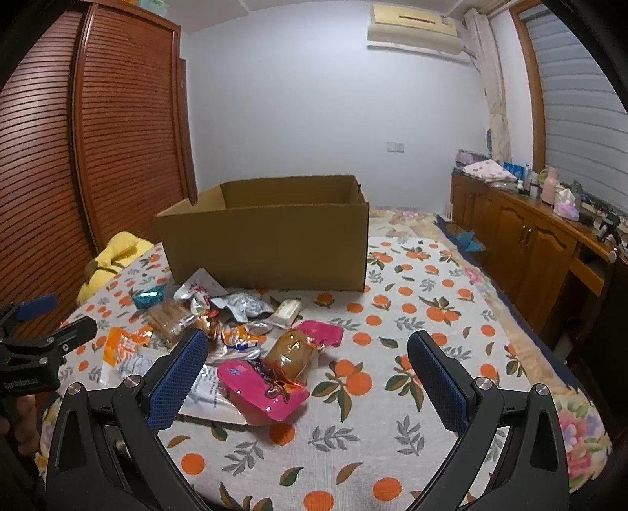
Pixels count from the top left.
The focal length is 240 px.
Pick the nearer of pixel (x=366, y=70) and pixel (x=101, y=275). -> pixel (x=101, y=275)
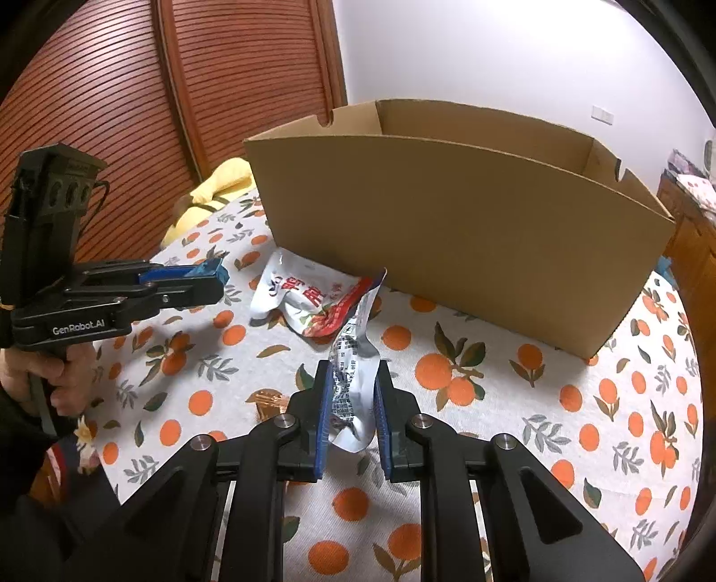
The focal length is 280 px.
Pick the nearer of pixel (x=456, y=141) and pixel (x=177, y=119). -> pixel (x=456, y=141)
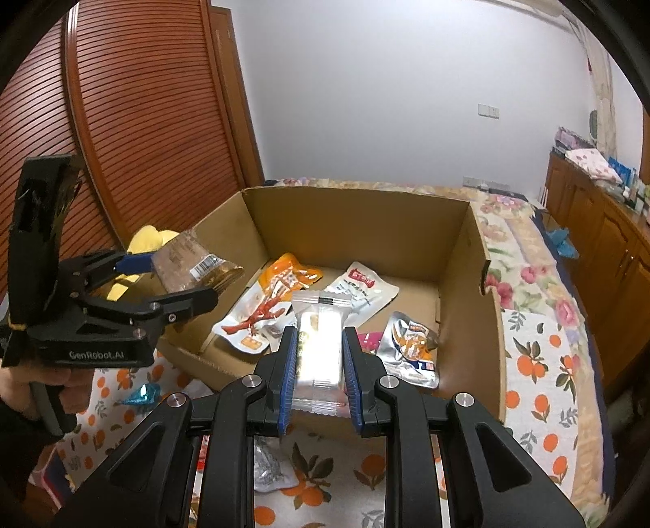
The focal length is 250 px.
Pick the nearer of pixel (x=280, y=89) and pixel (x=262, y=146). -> pixel (x=280, y=89)
